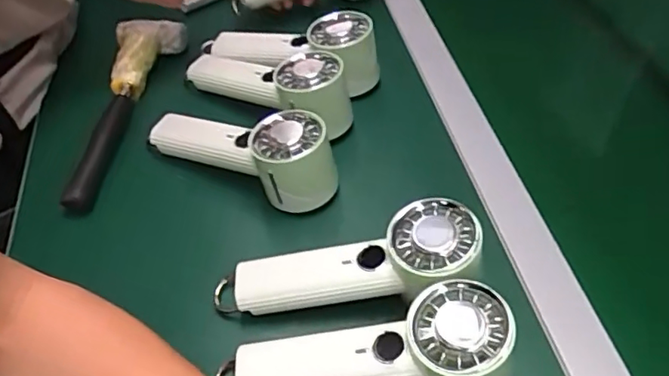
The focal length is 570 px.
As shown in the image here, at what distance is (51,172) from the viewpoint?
584 mm

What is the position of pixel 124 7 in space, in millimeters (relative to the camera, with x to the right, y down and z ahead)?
(-249, -213, 671)

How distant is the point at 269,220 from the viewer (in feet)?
1.612

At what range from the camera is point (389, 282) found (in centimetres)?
39.5

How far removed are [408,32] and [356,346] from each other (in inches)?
17.16

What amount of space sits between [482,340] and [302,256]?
14.5cm

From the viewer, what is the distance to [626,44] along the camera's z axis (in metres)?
0.987

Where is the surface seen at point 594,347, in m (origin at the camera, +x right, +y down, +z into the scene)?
(0.179, 0.110, 0.392)

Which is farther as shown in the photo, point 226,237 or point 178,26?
point 178,26

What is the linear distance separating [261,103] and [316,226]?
14.3 cm

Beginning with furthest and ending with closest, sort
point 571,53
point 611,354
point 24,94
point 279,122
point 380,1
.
1. point 571,53
2. point 380,1
3. point 24,94
4. point 279,122
5. point 611,354

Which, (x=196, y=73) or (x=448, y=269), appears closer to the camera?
(x=448, y=269)

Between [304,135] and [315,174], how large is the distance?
33 mm

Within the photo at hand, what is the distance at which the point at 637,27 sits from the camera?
3.156ft

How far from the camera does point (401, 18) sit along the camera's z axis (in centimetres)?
68.4

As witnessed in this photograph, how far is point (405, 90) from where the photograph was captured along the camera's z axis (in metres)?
0.591

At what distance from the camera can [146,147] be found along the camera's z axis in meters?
0.536

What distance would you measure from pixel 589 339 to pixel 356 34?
0.332m

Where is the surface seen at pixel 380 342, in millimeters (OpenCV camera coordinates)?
(29, 97, 358)

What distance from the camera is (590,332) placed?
39.8 centimetres

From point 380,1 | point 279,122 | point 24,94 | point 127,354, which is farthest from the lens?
point 380,1

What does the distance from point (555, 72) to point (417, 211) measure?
0.784 meters

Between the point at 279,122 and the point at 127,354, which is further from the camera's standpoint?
the point at 279,122
